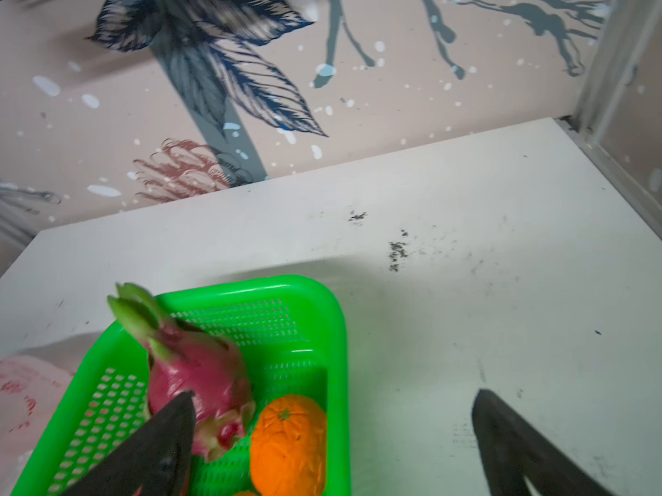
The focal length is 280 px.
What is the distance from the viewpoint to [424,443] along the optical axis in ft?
0.83

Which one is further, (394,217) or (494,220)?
(394,217)

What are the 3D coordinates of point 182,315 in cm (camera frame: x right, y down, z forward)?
(-16.0, 6.8, 30.6)

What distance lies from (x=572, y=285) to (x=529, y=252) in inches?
2.09

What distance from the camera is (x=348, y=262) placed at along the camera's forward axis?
39.6 centimetres

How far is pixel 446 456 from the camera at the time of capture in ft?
0.80

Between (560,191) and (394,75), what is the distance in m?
0.29

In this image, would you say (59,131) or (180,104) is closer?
(180,104)

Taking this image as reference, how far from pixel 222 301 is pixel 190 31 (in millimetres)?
381

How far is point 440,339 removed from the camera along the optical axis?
302mm

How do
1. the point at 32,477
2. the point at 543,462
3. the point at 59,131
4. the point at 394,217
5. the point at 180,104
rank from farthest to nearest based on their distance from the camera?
the point at 59,131
the point at 180,104
the point at 394,217
the point at 32,477
the point at 543,462

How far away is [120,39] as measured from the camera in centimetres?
42.2

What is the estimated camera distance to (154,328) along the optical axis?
0.912 ft

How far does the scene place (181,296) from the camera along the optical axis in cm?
30.0

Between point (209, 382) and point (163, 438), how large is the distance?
19.5cm

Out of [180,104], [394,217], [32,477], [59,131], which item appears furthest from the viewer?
[59,131]

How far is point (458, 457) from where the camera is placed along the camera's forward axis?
24.2cm

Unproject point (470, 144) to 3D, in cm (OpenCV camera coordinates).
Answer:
(23.9, -16.5, 47.5)

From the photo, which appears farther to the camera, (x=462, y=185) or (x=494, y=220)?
(x=462, y=185)

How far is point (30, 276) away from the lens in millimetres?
580

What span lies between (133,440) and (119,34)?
0.55 metres

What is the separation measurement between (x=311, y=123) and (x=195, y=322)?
365mm

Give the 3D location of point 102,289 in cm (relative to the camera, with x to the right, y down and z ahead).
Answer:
(-40.2, 6.7, 50.0)
